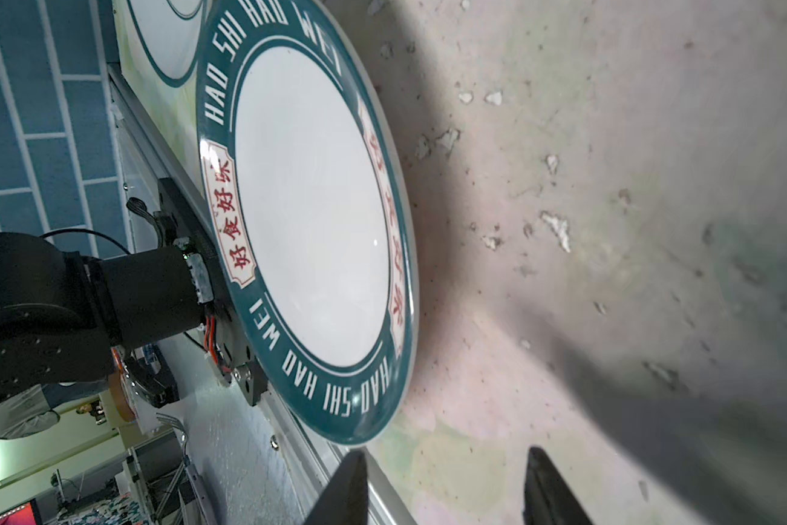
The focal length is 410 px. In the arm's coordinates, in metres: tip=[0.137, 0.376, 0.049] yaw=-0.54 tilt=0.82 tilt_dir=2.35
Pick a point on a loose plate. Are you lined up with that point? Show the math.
Loose plate: at (312, 208)
Where the gripper would land if lowered straight down: (522, 391)
Error right in the picture ≈ -0.108 m
Error up in the picture ≈ 0.032 m
Picture right, in the arm's axes = (cos(yaw), sin(yaw)) = (cos(-0.54), sin(-0.54)) = (0.858, -0.514)
Picture up, in the arm's axes = (-sin(yaw), cos(yaw)) = (0.514, 0.858)
Move = error right × picture right + error up × picture up = -0.108 × (0.858, -0.514) + 0.032 × (0.514, 0.858) = (-0.076, 0.083) m
Goal = tip + move = (0.137, 0.376) + (-0.076, 0.083) = (0.061, 0.459) m
Length of the move = √((-0.076)² + 0.083²) = 0.113 m
Lined up (within 0.02 m)? 0.113 ≥ 0.02, so no
